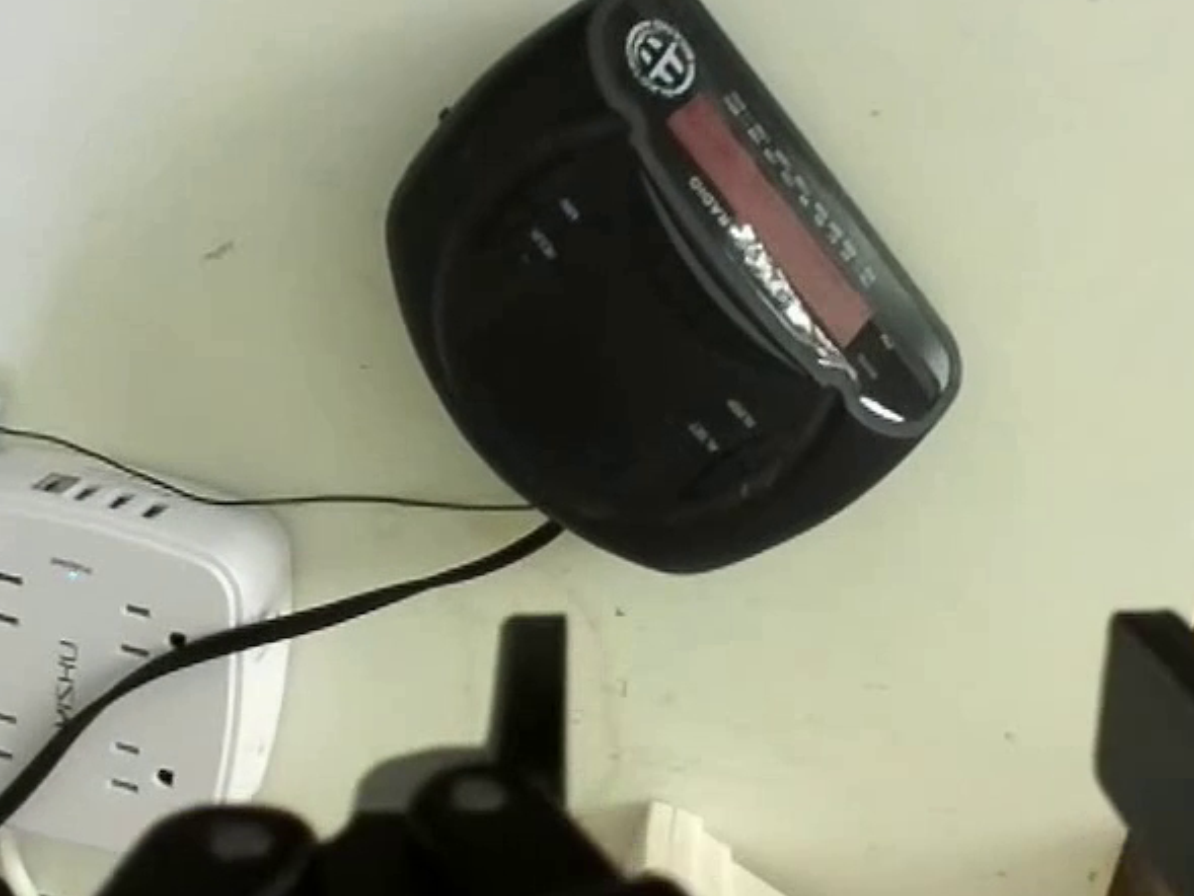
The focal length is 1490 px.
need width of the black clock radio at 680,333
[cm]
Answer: Maybe 11 cm.
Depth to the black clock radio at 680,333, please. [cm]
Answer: Estimated at 34 cm.
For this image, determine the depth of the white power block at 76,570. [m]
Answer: Somewhere near 0.41 m.
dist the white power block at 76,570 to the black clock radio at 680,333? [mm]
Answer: Just about 181 mm.
